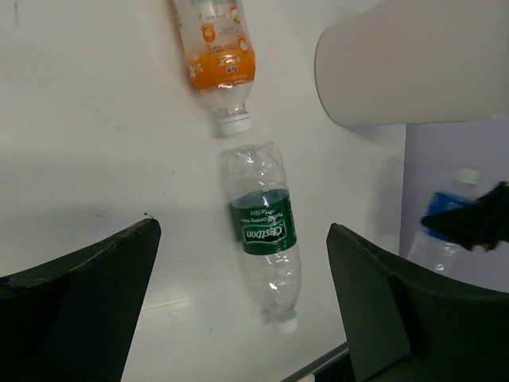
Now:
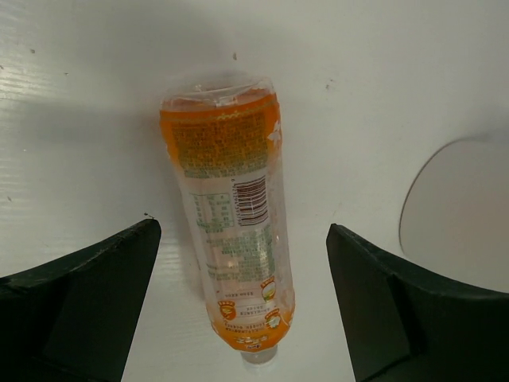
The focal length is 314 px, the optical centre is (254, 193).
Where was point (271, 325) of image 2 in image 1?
[242, 48]
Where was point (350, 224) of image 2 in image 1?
[280, 63]
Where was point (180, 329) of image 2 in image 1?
[167, 104]
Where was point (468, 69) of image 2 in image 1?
out of view
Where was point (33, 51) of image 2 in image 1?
out of view
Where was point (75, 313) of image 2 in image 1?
on the gripper
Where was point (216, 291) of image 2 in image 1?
[198, 17]
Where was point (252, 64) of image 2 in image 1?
out of view
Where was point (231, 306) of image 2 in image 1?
[211, 27]
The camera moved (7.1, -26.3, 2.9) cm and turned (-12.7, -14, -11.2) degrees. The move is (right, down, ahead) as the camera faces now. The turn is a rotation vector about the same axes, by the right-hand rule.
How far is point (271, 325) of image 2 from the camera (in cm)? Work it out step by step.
Same point in image 1: (242, 48)
Lens distortion: small
Corrected for the turn = (242, 48) rotated by (12.7, 14, 11.2) degrees = (365, -46)
Shift in y = -46 - 325 = -371 px
Pixels from centre = -46 - 193 = -239 px
Depth = (focal length · move down - pixels from centre · move ahead) / shift = (314 · (-26.3) - (-239) · 2.9) / (-371) = (-8258.2 - (-693.1)) / (-371) = -7565.1 / (-371) = 20.4 cm
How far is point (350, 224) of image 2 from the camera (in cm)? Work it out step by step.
Same point in image 1: (280, 63)
Lens distortion: small
Corrected for the turn = (280, 63) rotated by (12.7, 14, 11.2) degrees = (408, -23)
Shift in y = -23 - 224 = -247 px
Pixels from centre = -23 - 193 = -216 px
Depth = (focal length · move down - pixels from centre · move ahead) / shift = (314 · (-26.3) - (-216) · 2.9) / (-247) = (-8258.2 - (-626.4)) / (-247) = -7631.8 / (-247) = 30.9 cm
